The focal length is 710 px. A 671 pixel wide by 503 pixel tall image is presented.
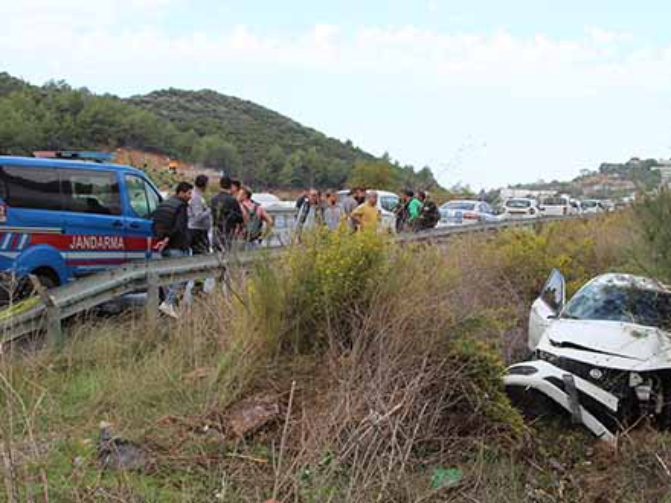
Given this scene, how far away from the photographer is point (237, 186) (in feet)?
34.8

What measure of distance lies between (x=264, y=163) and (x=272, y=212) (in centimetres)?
4527

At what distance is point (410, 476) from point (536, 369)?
8.54ft

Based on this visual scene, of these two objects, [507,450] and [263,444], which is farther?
[507,450]

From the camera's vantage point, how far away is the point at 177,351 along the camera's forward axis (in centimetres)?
572

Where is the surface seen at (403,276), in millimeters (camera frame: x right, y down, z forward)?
(525, 195, 5565)

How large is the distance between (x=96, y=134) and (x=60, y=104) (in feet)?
16.1

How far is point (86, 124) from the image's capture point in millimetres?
56448

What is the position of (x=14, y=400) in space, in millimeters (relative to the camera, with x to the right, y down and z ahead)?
(-2134, 988, 4659)

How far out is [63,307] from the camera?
20.2 ft

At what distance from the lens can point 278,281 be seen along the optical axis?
5537mm

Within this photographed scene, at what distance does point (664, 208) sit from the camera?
875cm

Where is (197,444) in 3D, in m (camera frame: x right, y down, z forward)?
(-0.85, 1.19, 4.37)

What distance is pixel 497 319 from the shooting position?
6282 mm

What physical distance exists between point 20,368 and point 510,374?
4.14 meters

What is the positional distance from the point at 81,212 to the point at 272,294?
434 centimetres

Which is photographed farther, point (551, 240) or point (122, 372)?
point (551, 240)

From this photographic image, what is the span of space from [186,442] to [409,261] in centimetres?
233

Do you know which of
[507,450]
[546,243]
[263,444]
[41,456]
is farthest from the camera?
[546,243]

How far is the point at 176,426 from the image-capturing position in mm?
4559

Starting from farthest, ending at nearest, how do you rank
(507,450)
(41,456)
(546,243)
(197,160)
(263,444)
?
1. (197,160)
2. (546,243)
3. (507,450)
4. (263,444)
5. (41,456)

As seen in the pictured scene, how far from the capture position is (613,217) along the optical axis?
1475cm

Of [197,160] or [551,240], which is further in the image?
[197,160]
